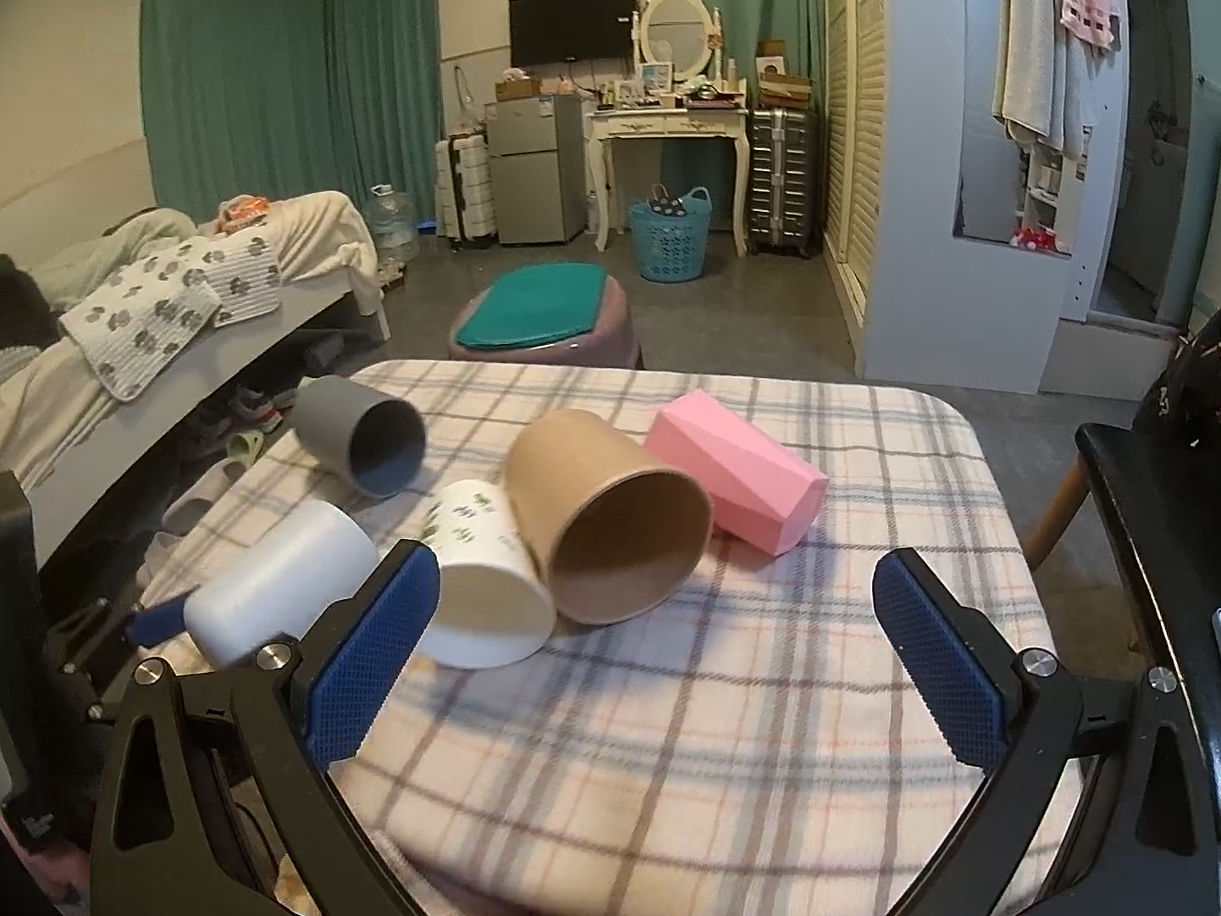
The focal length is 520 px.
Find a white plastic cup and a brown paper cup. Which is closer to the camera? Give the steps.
White plastic cup: at (496, 612), depth ≈ 21.4 cm
Brown paper cup: at (614, 524), depth ≈ 27.7 cm
Compare the depths: 21.4 < 27.7
Closer: white plastic cup
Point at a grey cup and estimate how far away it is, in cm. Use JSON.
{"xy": [331, 428], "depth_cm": 30.2}
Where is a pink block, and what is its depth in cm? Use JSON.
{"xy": [765, 490], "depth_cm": 26.0}
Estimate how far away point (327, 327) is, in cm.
173.2
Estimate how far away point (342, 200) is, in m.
1.414
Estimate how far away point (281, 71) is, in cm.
217.8
